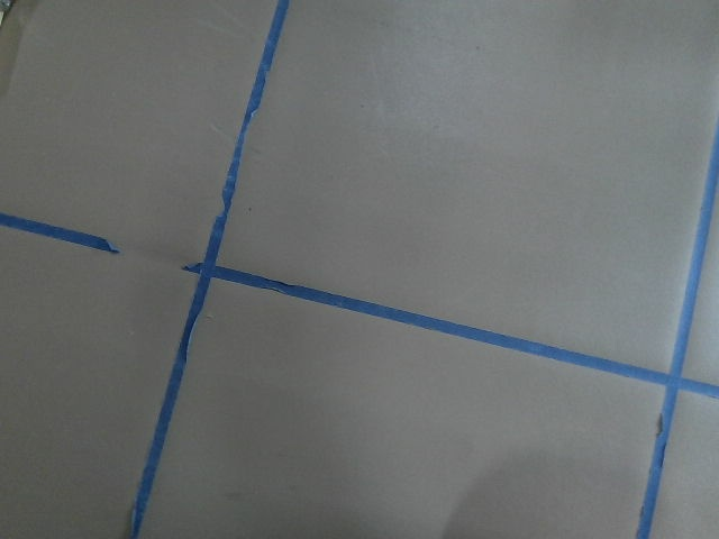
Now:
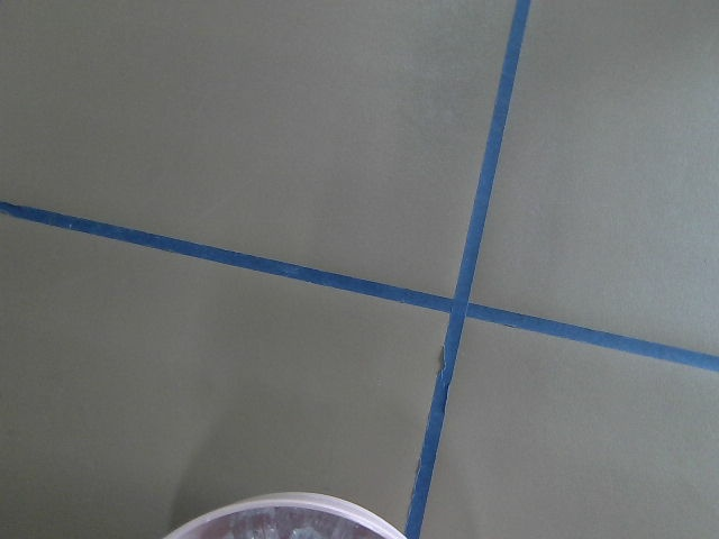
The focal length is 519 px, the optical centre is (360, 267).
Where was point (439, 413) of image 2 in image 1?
[658, 469]
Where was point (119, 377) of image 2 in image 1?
[389, 439]
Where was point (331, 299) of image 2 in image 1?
[569, 373]
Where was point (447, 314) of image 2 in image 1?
[664, 387]
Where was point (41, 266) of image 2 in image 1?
[313, 340]
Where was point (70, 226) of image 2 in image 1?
[338, 304]
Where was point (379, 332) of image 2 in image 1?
[609, 402]
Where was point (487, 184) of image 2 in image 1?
[695, 278]
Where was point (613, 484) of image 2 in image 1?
out of view
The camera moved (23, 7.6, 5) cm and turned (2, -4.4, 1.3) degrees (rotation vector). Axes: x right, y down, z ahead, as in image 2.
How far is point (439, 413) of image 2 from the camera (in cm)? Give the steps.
Match in image 1: (658, 469)
Lens distortion: small
Without the rotation = (658, 469) rotated by (-2, 4.4, -1.3) degrees = (724, 493)
Shift in x = 724 - 439 = 285 px
Pixels from centre = 724 - 360 = 364 px
Depth = (focal length · move right - pixels from centre · move ahead) / shift = (519 · 23 - 364 · 5) / 285 = (11937 - 1820) / 285 = 10117 / 285 = 35.5 cm
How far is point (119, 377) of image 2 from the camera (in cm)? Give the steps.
Match in image 1: (389, 439)
Lens distortion: small
Without the rotation = (389, 439) rotated by (-2, 4.4, -1.3) degrees = (434, 460)
Shift in x = 434 - 119 = 315 px
Pixels from centre = 434 - 360 = 74 px
Depth = (focal length · move right - pixels from centre · move ahead) / shift = (519 · 23 - 74 · 5) / 315 = (11937 - 370) / 315 = 11567 / 315 = 36.7 cm
